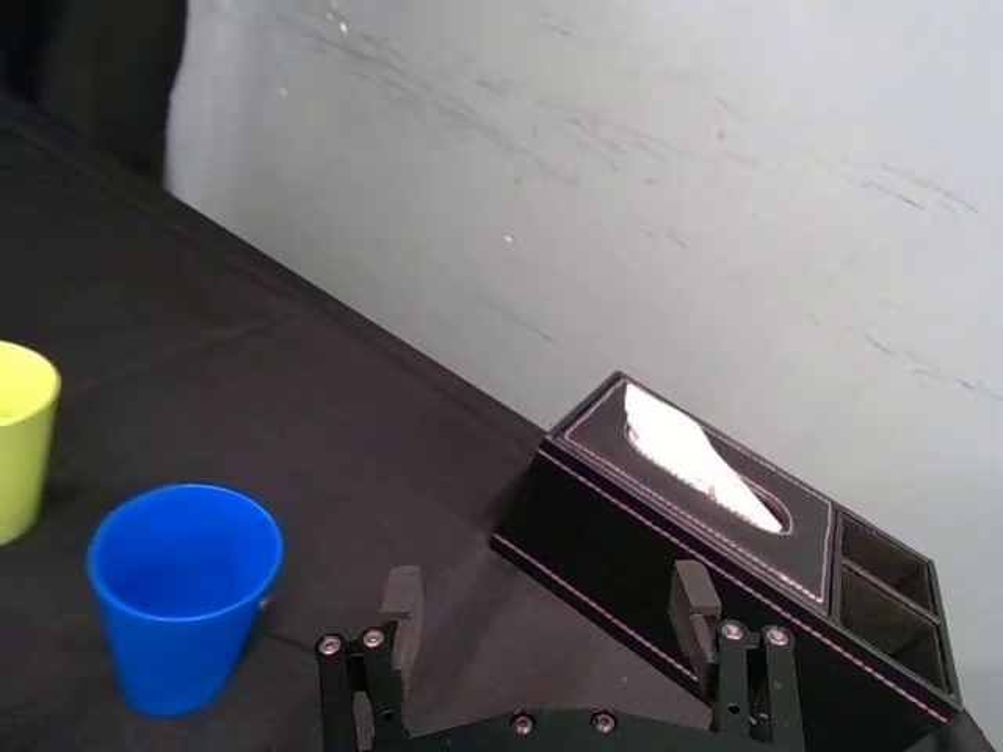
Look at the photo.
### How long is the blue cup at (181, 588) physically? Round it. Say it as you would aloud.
nine centimetres

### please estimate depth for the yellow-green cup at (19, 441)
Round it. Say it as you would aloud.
twenty-five centimetres

